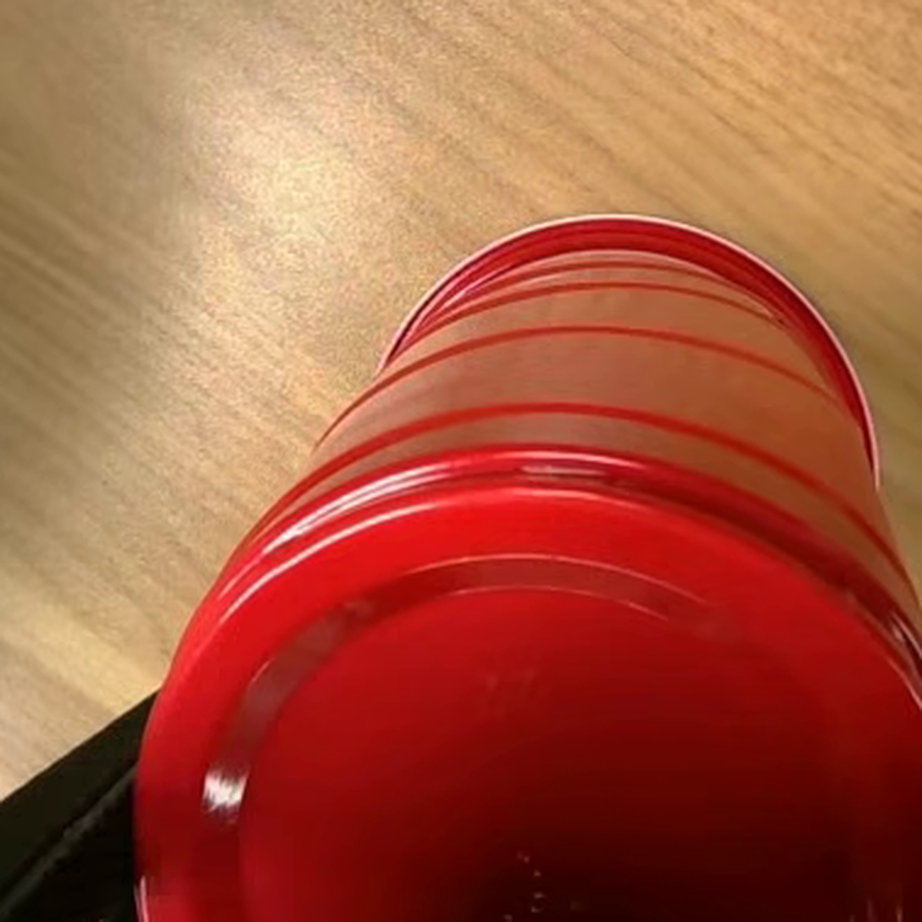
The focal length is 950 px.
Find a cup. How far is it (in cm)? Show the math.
Location: (576, 711)
Opposite edges: (215, 585), (911, 585)
Size in pixels = 911 − 215 = 696 px
Physical size ≈ 5.4 cm
Depth = focal length × physical size / size in pixels = 950 × 5.4 / 696 = 7.4 cm
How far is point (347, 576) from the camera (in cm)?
6.7
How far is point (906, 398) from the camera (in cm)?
17.3
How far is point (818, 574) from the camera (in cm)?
6.5
